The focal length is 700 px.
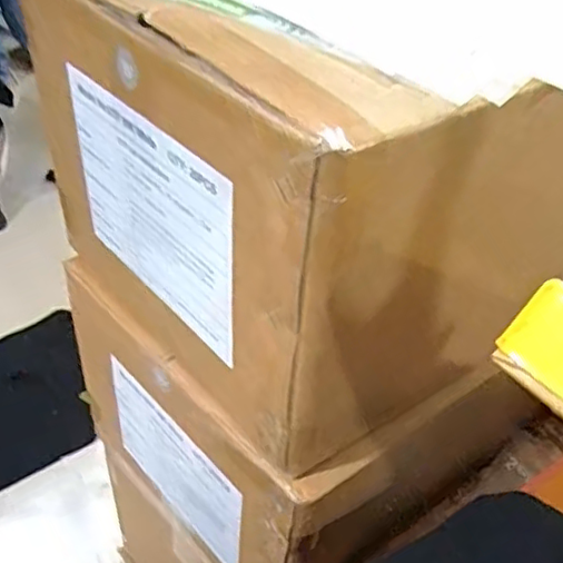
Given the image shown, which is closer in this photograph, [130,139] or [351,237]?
[351,237]

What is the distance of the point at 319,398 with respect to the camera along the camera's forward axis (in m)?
0.454

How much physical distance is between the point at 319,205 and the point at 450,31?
1.236ft

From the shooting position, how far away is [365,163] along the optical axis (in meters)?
0.351

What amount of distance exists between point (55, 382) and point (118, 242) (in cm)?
97.8

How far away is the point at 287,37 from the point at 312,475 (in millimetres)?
290

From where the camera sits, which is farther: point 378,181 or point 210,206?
point 210,206

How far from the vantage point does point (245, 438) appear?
51.1 cm

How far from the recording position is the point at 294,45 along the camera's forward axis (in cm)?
41.7

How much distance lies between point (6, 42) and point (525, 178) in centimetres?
254.8

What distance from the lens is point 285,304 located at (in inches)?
16.07

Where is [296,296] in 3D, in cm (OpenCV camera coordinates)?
(0.8, 0.9, 39.8)

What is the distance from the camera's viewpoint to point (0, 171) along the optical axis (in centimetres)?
192.6

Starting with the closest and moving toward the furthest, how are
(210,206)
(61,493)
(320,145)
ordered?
(320,145)
(210,206)
(61,493)

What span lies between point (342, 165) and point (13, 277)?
1.491m

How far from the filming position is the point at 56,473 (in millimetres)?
1341

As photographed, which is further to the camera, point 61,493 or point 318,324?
point 61,493

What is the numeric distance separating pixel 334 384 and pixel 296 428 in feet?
0.137

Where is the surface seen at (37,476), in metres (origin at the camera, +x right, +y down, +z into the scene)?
(-0.486, 0.387, 1.339)

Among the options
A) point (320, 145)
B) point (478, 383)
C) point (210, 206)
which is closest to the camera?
point (320, 145)

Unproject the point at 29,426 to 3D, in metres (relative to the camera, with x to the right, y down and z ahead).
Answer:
(-0.529, 0.304, 1.426)

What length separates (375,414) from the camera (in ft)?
1.671

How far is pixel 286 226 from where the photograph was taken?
377mm
